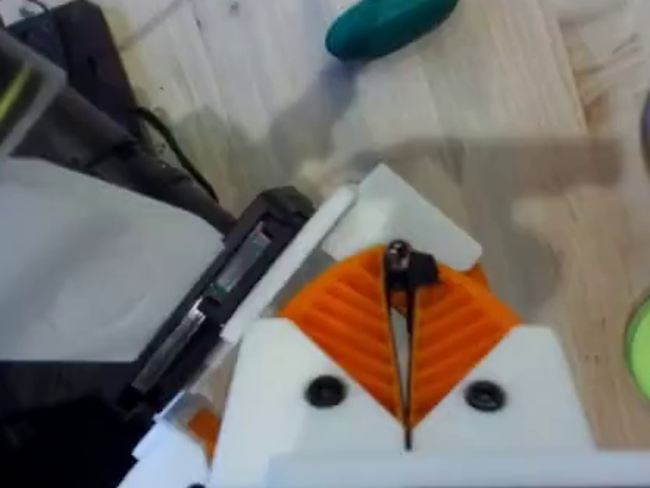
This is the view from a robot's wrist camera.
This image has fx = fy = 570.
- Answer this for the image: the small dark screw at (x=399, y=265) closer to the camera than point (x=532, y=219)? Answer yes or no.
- yes
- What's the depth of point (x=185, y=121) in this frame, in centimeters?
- approx. 41.1 cm
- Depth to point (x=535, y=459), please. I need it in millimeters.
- approx. 111 mm
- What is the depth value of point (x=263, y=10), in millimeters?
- approx. 388 mm
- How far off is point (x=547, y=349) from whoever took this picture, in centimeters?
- approx. 14.8 cm
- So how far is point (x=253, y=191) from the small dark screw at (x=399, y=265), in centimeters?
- approx. 24.2 cm
